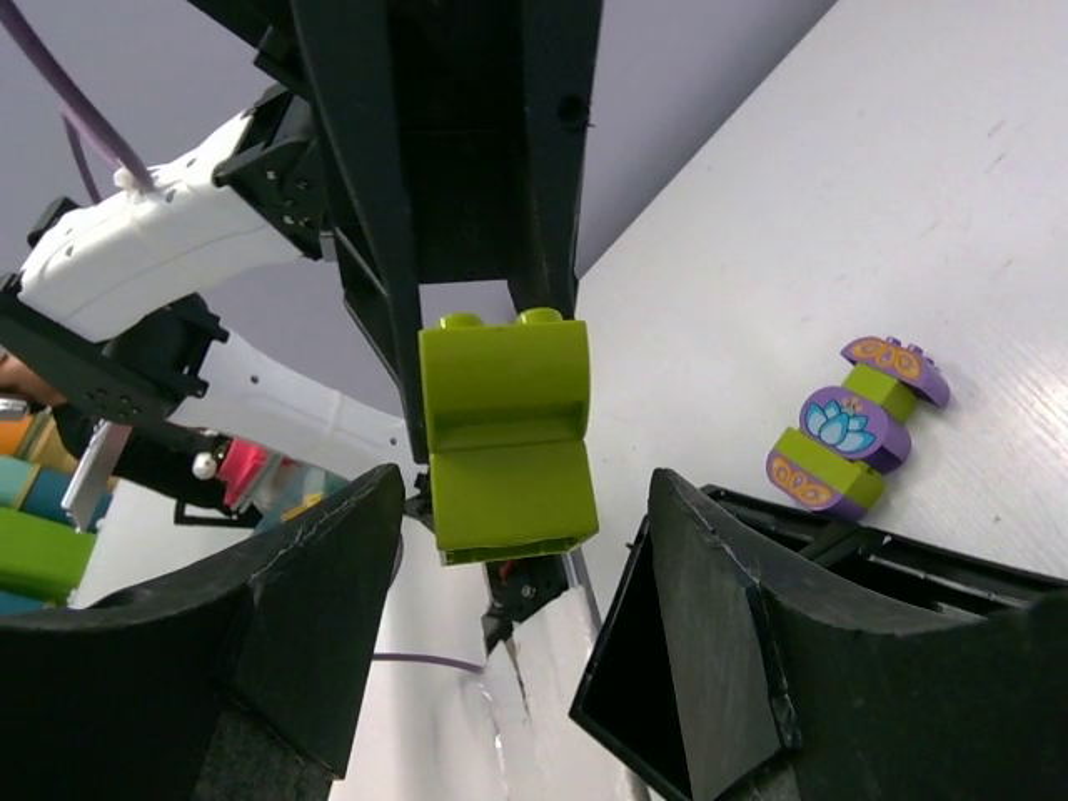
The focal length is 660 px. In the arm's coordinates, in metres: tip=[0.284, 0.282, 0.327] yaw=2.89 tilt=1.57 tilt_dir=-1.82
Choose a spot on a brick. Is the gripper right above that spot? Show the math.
Brick: pixel (504, 434)
Where the gripper would land: (1008, 720)
Offset right in the picture ≈ 0.014 m (measured parallel to the ground, though from here the point appears left of the landing spot)
Offset up in the picture ≈ -0.004 m
Picture right, in the arm's axes = (cos(yaw), sin(yaw)) = (cos(2.89), sin(2.89)) = (-0.969, 0.249)
Picture up, in the arm's axes = (-sin(yaw), cos(yaw)) = (-0.249, -0.969)
Move = offset right × picture right + offset up × picture up = 0.014 × (-0.969, 0.249) + (-0.004) × (-0.249, -0.969) = (-0.013, 0.007) m
Goal = tip + move = (0.284, 0.282) + (-0.013, 0.007) = (0.271, 0.289) m
Distance to move = √((-0.013)² + 0.007²) = 0.015 m
Lined up (within 0.02 m)? 0.015 < 0.02, so yes
